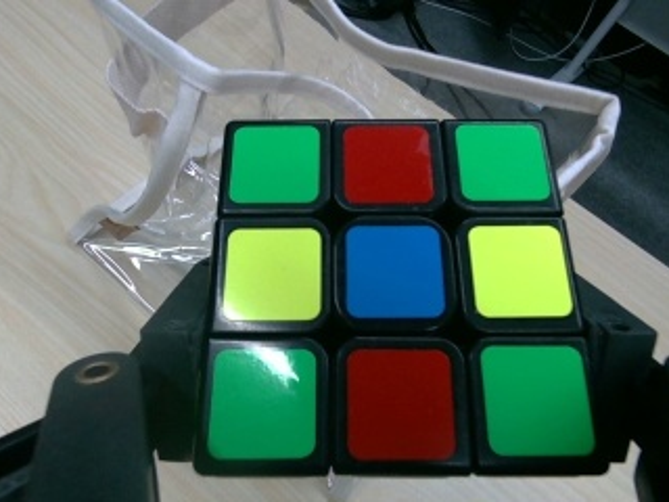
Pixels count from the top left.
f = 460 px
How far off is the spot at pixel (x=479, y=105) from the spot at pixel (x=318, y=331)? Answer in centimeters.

166.2 cm

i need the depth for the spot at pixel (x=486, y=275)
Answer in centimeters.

6.9 cm

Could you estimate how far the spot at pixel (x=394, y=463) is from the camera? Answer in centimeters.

6.1 cm

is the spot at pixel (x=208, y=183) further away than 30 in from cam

no

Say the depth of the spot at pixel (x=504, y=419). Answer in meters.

0.063 m

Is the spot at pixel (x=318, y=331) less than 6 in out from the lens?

yes

